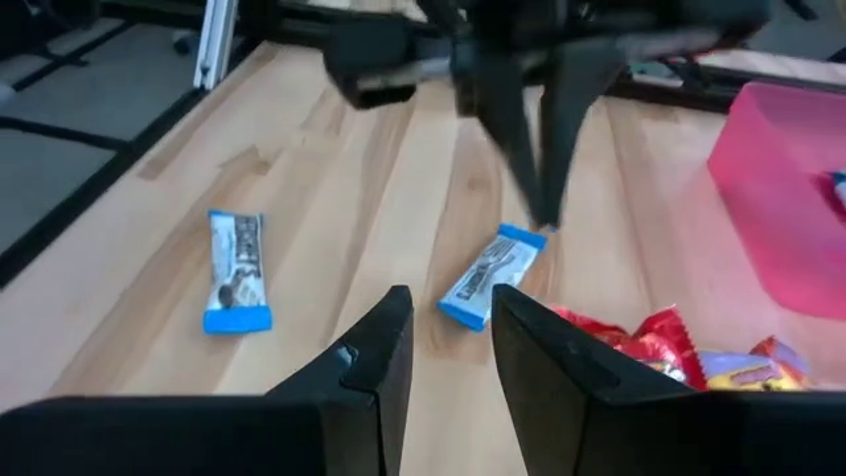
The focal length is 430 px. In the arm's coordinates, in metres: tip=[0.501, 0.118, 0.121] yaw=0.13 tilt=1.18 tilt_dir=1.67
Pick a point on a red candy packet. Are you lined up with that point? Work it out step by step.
Red candy packet: at (658, 344)
Spot straight below the gripper: (426, 472)
Offset right in the image ≈ 0.120 m
Offset up in the image ≈ 0.057 m
Image right, in the arm's axes = (cos(yaw), sin(yaw)) = (cos(0.13), sin(0.13)) = (0.992, 0.130)
Image up, in the arm's axes = (-sin(yaw), cos(yaw)) = (-0.130, 0.992)
Move = offset right × image right + offset up × image up = 0.120 × (0.992, 0.130) + 0.057 × (-0.130, 0.992) = (0.112, 0.072) m
Goal = tip + move = (0.501, 0.118) + (0.112, 0.072) = (0.613, 0.190) m
Distance to move = √(0.112² + 0.072²) = 0.133 m
Lined up (within 0.02 m)? 0.133 ≥ 0.02, so no
